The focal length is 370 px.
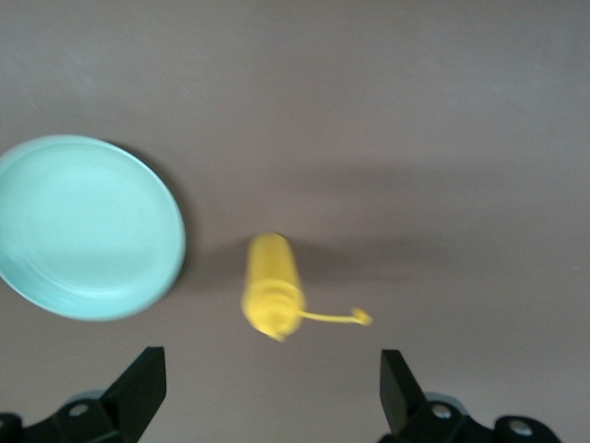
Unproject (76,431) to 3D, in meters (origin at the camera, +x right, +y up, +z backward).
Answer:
(-0.058, -0.055, -0.096)

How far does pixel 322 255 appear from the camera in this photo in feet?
1.460

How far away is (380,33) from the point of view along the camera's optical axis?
38.4 centimetres

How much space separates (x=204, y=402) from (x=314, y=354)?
0.528 feet

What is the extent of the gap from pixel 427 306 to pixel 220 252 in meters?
0.277

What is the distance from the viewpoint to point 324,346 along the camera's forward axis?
1.580ft

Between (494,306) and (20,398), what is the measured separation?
0.624 metres

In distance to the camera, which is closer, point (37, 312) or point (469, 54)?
point (469, 54)

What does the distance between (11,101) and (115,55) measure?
0.370ft

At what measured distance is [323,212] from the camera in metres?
0.431

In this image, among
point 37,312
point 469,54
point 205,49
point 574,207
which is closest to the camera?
point 205,49

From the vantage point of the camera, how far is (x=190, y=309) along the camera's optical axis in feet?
1.471

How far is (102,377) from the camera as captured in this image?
462mm

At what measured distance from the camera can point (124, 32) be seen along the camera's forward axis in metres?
0.360

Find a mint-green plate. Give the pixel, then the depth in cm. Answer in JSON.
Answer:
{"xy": [84, 228], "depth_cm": 40.1}

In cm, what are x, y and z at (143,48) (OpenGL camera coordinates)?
(-15.0, 17.1, -36.5)

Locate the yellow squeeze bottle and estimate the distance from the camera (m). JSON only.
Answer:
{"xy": [271, 296], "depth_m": 0.293}

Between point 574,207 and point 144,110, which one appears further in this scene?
point 574,207

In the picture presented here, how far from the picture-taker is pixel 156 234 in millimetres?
409
